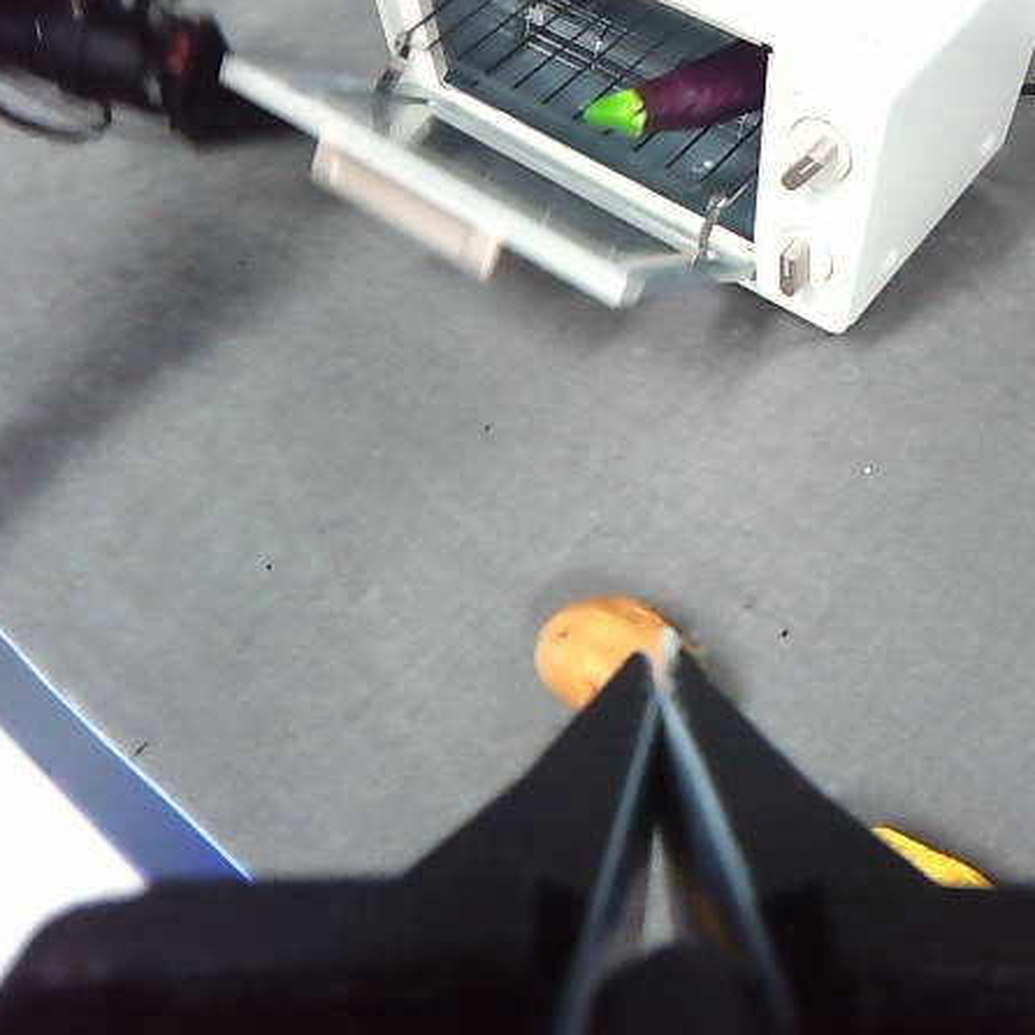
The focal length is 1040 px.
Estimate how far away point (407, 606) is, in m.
0.562
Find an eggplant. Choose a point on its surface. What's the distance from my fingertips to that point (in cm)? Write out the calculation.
Where the fingertips would meet: at (662, 676), depth ~ 13.4 cm
Eggplant: at (692, 91), depth ~ 58.4 cm
Forward = object depth - fingertip depth = 58.4 - 13.4 = 45.0 cm
Right of the fingertips ~ 1.6 cm
Down from the fingertips ~ -24.0 cm
Total distance = sqrt(forward**2 + right**2 + down**2) = sqrt(45.0**2 + 1.6**2 + (-24.0)**2) = 51.0 cm
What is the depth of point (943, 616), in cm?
56.0
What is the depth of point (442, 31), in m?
0.678
